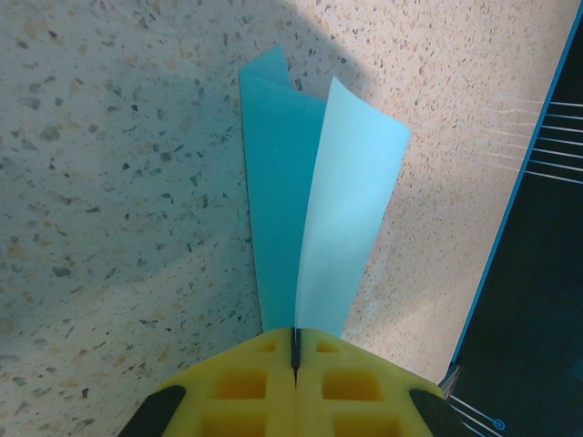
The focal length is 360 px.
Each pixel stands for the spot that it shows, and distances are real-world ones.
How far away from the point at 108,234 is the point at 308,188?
75mm

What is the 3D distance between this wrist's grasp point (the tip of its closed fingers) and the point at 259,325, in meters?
0.07

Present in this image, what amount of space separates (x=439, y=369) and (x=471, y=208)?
28.0cm

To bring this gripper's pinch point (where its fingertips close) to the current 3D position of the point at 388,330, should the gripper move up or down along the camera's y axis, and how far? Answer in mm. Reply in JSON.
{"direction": "down", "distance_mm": 60}

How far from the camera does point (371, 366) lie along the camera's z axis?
0.07m

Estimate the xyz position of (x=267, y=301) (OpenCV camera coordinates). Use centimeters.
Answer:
(-1.0, 3.6, 15.4)

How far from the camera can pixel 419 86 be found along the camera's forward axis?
20.4 cm

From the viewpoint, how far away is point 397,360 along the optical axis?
34.4cm

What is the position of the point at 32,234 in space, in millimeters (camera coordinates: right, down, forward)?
(-62, 4, 84)

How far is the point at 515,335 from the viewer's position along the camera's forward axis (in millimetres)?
596

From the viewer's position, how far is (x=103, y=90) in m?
0.09

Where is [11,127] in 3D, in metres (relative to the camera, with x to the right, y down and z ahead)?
(-0.060, -0.019, 0.075)

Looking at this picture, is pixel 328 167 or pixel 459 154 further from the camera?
pixel 459 154

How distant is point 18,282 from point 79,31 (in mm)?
61

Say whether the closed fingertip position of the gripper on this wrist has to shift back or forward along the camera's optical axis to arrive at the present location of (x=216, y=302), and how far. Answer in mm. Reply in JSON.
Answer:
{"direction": "forward", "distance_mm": 43}

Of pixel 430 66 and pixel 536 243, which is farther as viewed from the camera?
pixel 536 243

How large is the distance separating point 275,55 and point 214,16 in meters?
0.03

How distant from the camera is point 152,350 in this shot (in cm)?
12.1

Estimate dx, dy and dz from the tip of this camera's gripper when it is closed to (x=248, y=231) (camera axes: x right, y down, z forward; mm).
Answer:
(-18, -29, 45)

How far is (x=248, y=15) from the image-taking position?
108 millimetres

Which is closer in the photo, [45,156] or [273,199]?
[45,156]

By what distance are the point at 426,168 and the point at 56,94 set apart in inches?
8.93

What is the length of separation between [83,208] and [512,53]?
1.200ft

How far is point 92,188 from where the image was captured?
91 millimetres

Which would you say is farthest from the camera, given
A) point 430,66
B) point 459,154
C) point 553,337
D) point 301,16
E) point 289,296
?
point 553,337

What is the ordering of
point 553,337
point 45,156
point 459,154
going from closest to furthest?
point 45,156, point 459,154, point 553,337

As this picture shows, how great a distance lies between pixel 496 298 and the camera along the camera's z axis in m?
0.61
